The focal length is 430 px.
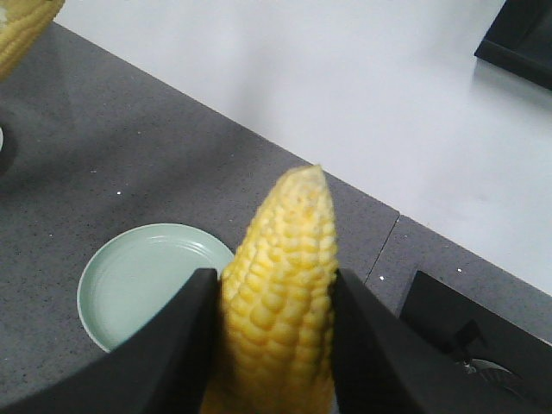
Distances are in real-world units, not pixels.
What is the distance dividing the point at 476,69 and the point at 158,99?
555 mm

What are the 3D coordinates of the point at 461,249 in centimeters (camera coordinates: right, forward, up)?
(31.1, 72.5, -9.7)

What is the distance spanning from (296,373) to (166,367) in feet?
0.168

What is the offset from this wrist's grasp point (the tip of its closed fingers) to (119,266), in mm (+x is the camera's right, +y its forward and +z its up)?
(-201, 425, -65)

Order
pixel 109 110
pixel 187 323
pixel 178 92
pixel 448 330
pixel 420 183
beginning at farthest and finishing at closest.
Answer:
pixel 178 92 > pixel 109 110 > pixel 420 183 > pixel 448 330 > pixel 187 323

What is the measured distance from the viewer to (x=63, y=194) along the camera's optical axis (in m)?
0.618

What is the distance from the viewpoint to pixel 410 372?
0.070m

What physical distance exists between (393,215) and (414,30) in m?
0.307

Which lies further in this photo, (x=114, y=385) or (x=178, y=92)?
(x=178, y=92)

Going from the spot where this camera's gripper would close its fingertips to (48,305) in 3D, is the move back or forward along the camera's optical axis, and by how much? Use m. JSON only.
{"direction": "forward", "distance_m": 0.381}

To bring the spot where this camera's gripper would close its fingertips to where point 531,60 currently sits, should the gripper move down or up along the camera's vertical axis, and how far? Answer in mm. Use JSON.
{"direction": "up", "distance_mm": 174}

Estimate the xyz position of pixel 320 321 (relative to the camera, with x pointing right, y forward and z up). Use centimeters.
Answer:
(1.1, 11.3, -3.4)

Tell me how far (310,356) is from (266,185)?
0.618m

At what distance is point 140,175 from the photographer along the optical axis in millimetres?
677

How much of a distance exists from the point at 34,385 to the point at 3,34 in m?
0.347

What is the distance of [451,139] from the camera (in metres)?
0.639

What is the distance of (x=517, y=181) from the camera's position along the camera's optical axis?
0.625 m

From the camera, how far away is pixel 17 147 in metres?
0.660

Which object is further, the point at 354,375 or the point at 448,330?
the point at 448,330

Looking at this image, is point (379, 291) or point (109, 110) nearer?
point (379, 291)

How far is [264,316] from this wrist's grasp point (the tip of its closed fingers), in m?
0.011

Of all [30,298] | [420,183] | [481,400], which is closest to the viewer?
[481,400]

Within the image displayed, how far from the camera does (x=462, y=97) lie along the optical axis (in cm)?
59.9

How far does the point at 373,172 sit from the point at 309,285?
65.0cm

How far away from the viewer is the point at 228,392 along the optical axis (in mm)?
112

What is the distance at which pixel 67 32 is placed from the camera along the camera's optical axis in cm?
90.9

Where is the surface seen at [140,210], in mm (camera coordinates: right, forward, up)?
(-201, 628, -27)
